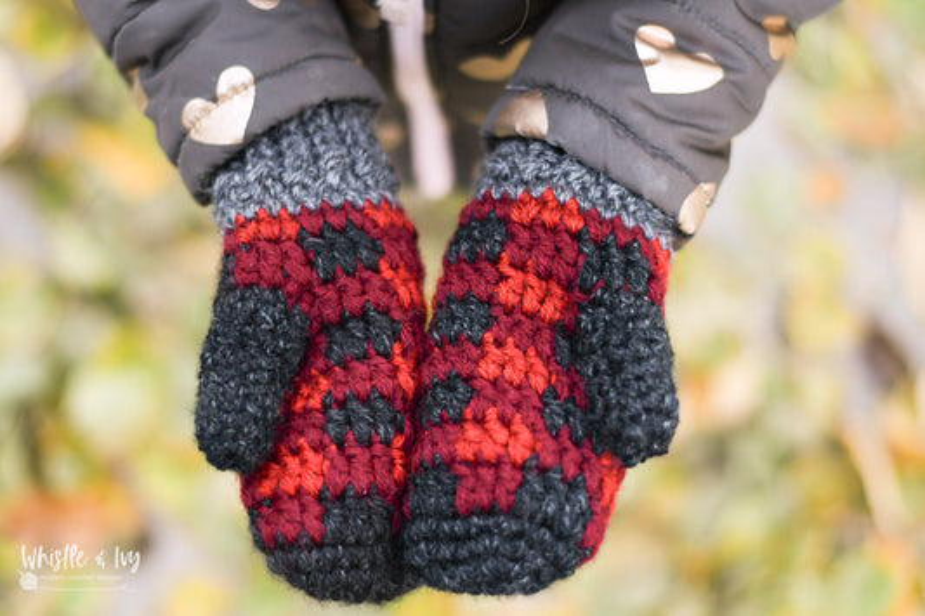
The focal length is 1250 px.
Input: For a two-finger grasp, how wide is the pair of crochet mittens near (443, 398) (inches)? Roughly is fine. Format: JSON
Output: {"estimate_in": 7}
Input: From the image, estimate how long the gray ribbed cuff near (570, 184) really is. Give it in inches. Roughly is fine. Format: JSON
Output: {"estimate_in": 3}
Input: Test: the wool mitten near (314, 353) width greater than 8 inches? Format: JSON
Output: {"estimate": false}
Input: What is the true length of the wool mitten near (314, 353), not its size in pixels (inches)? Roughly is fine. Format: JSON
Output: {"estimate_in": 7}
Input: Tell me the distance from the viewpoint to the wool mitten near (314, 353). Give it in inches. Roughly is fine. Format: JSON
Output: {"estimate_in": 19}
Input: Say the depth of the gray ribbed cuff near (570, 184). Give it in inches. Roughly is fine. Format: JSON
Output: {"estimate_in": 19}
